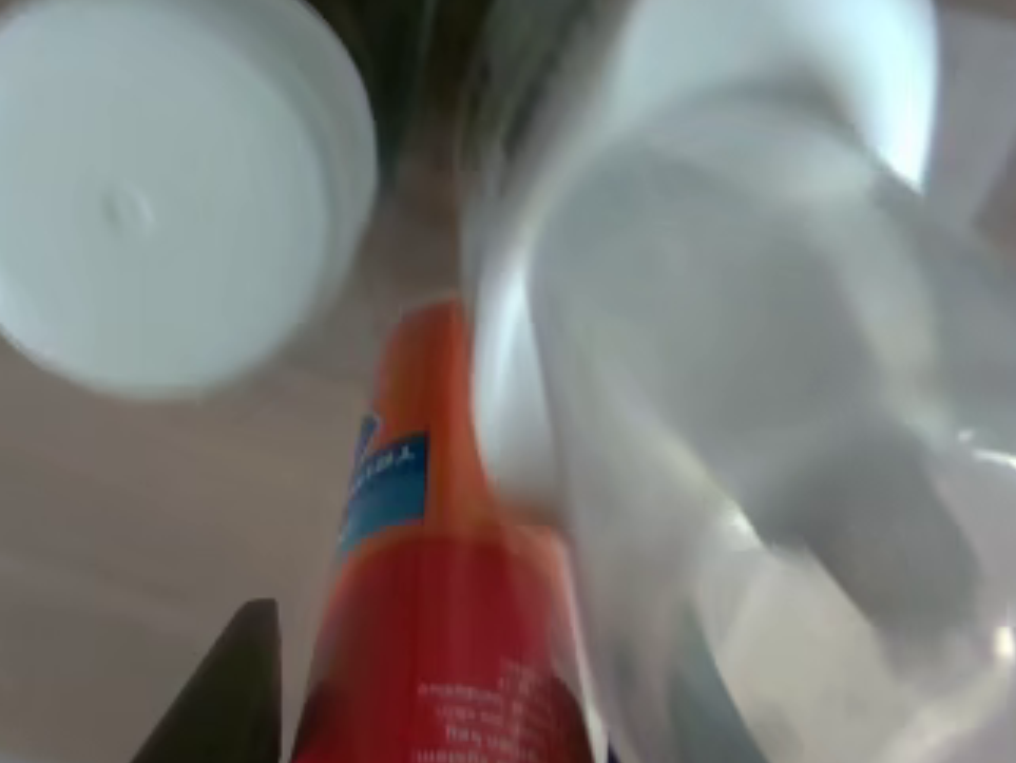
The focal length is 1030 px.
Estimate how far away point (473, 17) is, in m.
0.178
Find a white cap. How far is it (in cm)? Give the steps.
Position in the image: (156, 144)
Endpoints: (3, 17), (305, 319)
Span in the image = √((305 - 3)² + (319 - 17)²) = 427 px
Actual span ≈ 2.8 cm
Distance from the camera = focal length · actual span / span in the image = 1030 · 2.8 / 427 = 6.8 cm
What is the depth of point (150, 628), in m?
0.228
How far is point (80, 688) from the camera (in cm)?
23.6
